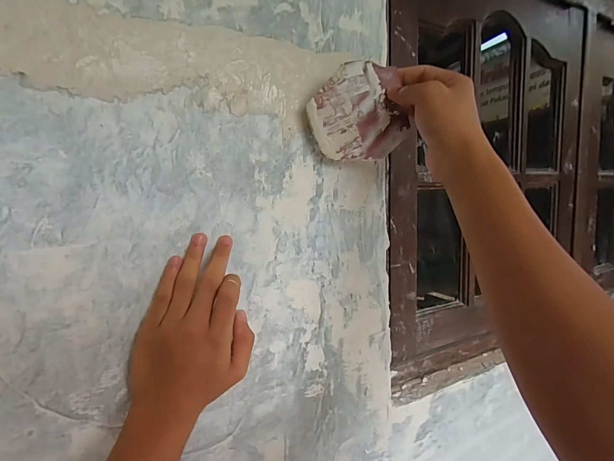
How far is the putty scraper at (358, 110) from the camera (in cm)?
35.5
